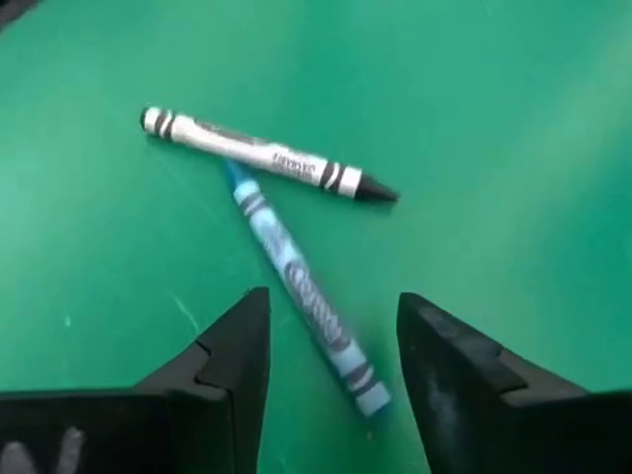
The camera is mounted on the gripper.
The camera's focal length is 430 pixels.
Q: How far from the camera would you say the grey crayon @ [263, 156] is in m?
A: 0.142 metres
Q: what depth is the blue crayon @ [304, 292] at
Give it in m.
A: 0.123 metres
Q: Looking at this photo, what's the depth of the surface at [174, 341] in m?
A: 0.119 metres
